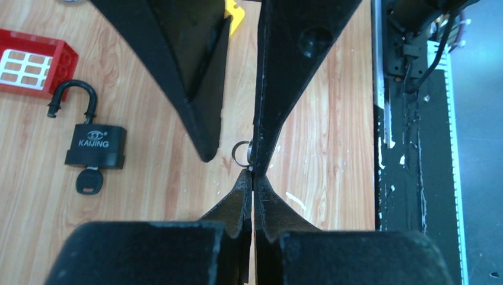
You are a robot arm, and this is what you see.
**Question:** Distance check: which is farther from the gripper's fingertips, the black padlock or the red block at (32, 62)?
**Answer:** the red block

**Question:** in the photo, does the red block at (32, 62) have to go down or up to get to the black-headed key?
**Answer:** down

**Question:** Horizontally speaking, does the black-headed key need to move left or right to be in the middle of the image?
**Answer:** right

